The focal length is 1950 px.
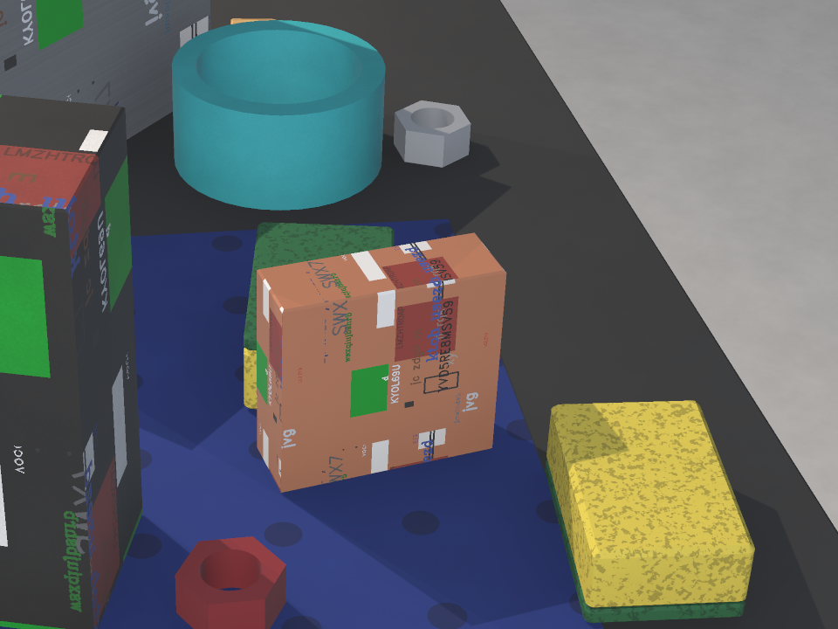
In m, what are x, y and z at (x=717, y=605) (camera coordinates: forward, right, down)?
(0.660, 0.101, 0.099)

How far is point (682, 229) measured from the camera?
238.4 centimetres

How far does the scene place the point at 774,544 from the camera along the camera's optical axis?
0.698 metres

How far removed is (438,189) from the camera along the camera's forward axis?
90.1cm

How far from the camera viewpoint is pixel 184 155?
35.00 inches

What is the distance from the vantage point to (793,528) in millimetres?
706

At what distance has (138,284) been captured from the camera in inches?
32.32

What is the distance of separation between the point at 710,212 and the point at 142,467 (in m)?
1.775

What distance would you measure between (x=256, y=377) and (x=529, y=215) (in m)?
0.196

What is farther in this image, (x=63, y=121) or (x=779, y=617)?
(x=779, y=617)

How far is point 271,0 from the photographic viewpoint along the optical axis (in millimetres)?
1066

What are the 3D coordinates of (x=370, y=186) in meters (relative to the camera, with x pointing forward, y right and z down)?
(0.900, -0.022, -0.059)

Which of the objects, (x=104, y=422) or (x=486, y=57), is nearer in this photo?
(x=104, y=422)

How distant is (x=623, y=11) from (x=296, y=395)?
2300 mm

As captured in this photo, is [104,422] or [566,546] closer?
[104,422]

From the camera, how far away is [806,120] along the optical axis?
8.666ft

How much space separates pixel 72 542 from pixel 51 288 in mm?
96
